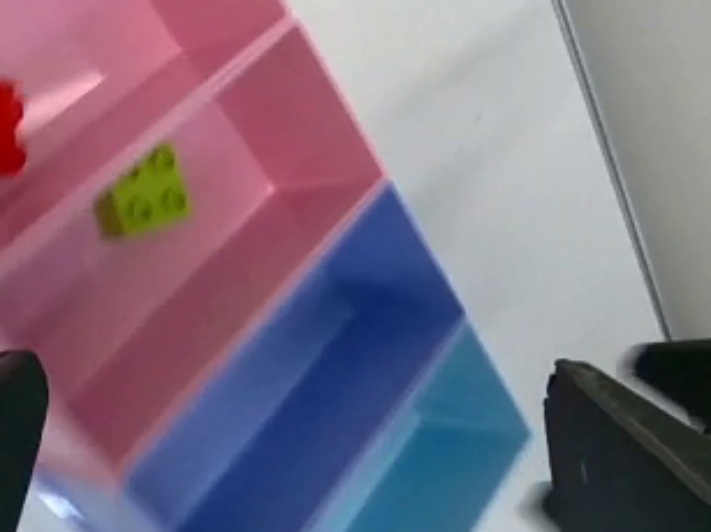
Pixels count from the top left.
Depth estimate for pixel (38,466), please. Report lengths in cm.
approximately 31.5 cm
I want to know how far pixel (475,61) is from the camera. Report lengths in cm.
approximately 52.7 cm
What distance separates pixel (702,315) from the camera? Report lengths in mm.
approximately 719 mm
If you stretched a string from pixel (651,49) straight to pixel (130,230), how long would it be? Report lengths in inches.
approximately 17.0 in
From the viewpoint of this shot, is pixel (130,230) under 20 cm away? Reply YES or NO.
NO
